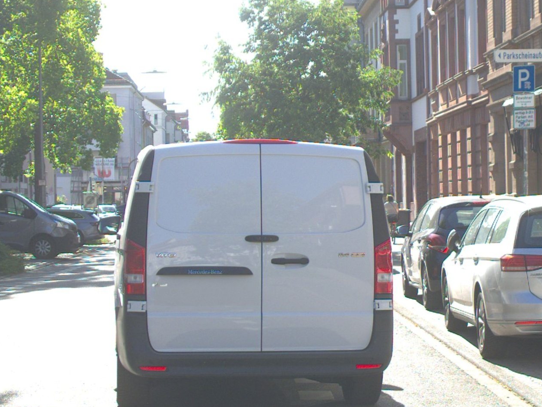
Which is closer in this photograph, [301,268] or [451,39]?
[301,268]

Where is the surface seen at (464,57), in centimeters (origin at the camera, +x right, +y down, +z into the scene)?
(596, -448, 4551)

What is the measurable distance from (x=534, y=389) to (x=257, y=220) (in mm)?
3356

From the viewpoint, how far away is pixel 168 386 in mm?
10022

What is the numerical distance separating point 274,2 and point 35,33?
849cm

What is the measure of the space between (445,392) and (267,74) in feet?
110

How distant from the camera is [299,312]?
9495mm

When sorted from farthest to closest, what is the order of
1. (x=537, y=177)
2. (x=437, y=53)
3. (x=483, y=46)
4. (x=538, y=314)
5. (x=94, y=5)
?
(x=437, y=53), (x=94, y=5), (x=483, y=46), (x=537, y=177), (x=538, y=314)

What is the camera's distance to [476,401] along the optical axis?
11.0 m

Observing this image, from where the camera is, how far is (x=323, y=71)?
150ft

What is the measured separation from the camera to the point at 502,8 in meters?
39.6

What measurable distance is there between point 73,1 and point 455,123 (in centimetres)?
1257

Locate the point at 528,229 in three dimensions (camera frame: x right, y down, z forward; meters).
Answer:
(2.26, 0.23, 12.93)

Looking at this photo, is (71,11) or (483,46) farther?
(71,11)

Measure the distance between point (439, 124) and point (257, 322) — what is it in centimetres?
4304

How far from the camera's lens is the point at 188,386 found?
10.0 metres

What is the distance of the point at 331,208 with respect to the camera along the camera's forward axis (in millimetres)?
9593

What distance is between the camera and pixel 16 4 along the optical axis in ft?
149

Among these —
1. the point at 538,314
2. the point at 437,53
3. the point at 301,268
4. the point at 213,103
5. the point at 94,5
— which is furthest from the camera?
the point at 437,53

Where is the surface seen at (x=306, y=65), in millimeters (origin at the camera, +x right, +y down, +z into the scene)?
(1040, -4040, 43713)

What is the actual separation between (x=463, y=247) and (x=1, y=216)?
1113 inches

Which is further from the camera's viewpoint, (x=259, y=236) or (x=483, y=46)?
(x=483, y=46)

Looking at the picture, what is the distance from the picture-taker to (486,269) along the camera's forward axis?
547 inches
